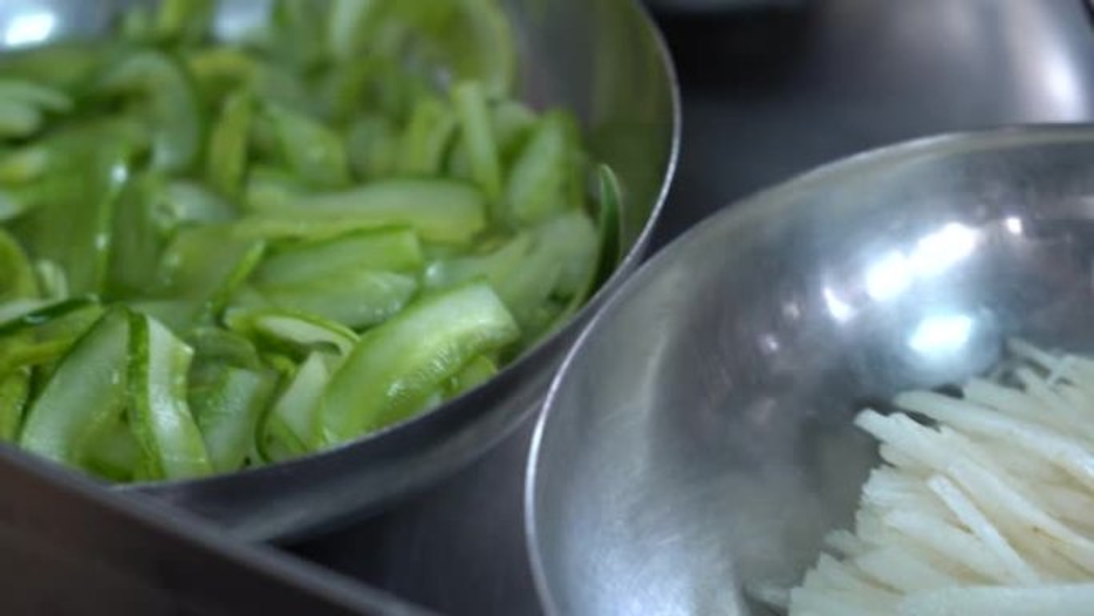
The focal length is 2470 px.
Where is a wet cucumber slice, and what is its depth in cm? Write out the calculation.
Position in the image: (411, 360)
Edge pixels: (319, 432), (499, 300)
Apparent size = √((499 - 319)² + (432 - 300)²) = 223 px
Physical size ≈ 5.3 cm
Depth = focal length × physical size / apparent size = 2470 × 5.3 / 223 = 58.7 cm
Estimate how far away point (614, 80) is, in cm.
68.3
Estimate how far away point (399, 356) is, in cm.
58.2
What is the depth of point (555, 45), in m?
0.716
